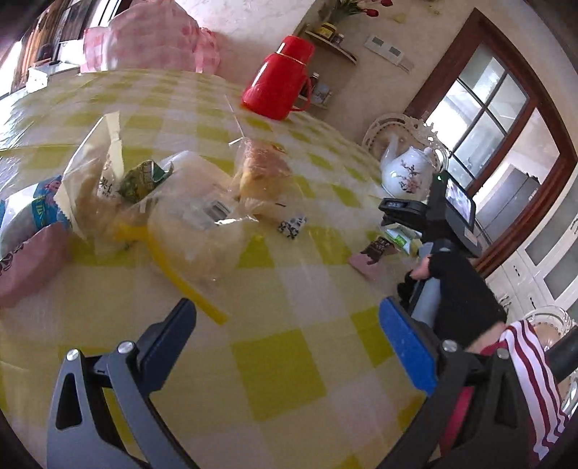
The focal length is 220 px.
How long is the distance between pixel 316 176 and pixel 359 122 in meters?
1.11

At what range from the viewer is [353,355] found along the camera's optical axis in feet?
0.52

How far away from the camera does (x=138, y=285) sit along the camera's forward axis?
0.384 feet

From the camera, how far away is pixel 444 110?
115.2 cm

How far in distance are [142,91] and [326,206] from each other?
0.46 metres

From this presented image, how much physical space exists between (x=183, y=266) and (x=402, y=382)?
209mm

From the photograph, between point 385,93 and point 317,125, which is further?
point 385,93

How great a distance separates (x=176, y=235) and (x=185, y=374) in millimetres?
79

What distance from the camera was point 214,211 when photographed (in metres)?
0.13

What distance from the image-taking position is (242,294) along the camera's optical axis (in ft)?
0.51

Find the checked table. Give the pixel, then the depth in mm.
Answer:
[278, 375], 123 mm

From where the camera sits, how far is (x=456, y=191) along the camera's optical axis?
243mm

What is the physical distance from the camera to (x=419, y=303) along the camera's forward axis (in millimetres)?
180

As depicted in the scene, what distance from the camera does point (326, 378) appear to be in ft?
0.44

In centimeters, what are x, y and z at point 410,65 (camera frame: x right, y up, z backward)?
(74.4, 105.1, -89.2)

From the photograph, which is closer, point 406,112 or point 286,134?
point 286,134

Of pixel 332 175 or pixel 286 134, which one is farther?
pixel 286 134

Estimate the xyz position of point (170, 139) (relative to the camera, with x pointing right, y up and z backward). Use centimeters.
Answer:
(-15.7, 13.1, -24.4)
